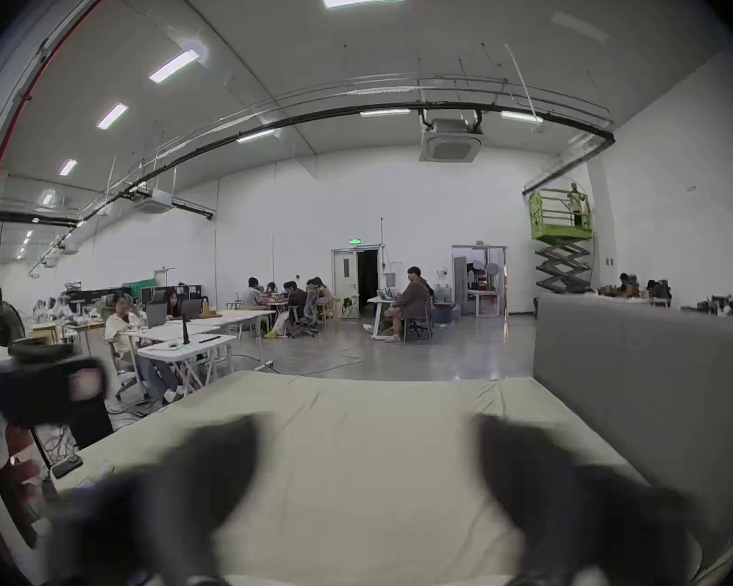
Between the point at (292, 447) and the point at (438, 235), how much farther out is the latter in feet? Answer in JSON.
Answer:
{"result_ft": 20.2}
Depth order question: does the point at (343, 183) come after the point at (197, 338) going away from the camera? Answer in JSON.
Answer:
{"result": true}
Quick one: depth of the point at (551, 128) in feet? Answer in JSON.
Answer:
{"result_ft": 15.3}
